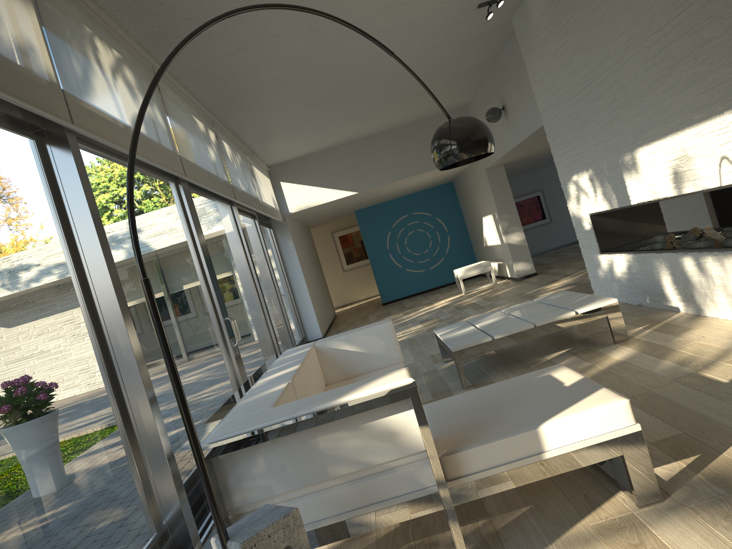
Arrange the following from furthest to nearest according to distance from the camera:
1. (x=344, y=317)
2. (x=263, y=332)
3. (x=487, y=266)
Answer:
(x=344, y=317)
(x=487, y=266)
(x=263, y=332)

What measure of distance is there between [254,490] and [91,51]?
2699mm

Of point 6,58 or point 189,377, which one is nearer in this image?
point 6,58

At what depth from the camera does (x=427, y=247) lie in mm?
14068

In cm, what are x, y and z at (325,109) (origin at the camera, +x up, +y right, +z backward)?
(198, -51, -798)

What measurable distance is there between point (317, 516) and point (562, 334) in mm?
3685

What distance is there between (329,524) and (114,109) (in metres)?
2.68

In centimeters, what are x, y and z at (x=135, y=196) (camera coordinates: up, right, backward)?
(41, -138, -379)

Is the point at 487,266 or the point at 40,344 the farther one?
the point at 487,266

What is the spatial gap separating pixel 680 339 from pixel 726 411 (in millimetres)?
1439

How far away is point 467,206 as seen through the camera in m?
13.3

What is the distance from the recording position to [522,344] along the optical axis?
5410mm

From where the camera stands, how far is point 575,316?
4.48m

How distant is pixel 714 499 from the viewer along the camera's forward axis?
2075 millimetres

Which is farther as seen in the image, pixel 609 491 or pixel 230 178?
pixel 230 178

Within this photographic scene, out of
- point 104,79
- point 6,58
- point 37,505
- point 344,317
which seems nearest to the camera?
point 37,505

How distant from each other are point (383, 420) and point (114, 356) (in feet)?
4.86

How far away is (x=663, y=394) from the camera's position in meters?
3.19

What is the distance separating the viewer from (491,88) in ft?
28.8

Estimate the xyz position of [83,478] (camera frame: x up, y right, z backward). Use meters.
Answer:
(-0.82, -1.10, -2.46)

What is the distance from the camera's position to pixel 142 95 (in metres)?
4.36

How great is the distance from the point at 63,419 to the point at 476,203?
10445mm

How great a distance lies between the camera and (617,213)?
613 centimetres
